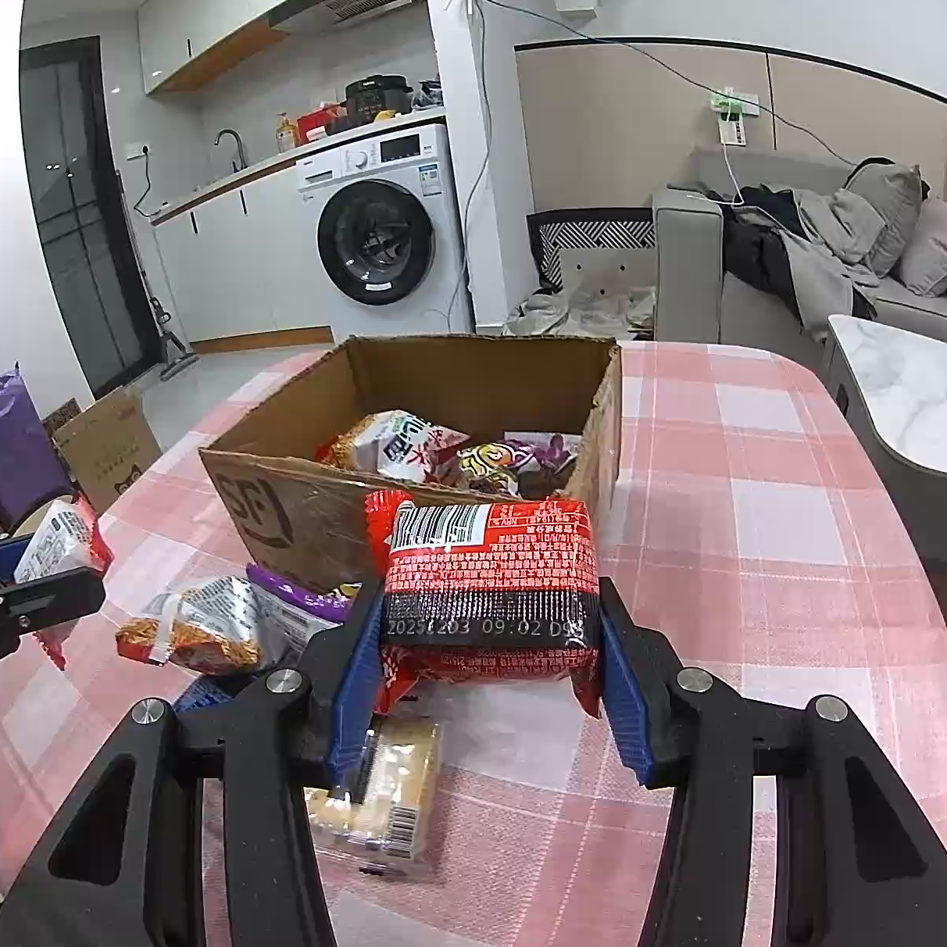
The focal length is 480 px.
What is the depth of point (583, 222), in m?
1.939
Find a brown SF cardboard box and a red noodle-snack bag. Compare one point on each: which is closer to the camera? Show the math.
Brown SF cardboard box: at (298, 511), depth ≈ 20.4 cm
Red noodle-snack bag: at (493, 588), depth ≈ 10.1 cm
Compare the depths: 10.1 < 20.4
Closer to the camera: red noodle-snack bag
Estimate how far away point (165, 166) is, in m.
2.104
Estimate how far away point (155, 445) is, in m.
1.438
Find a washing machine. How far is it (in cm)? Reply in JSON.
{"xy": [380, 197], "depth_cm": 155.4}
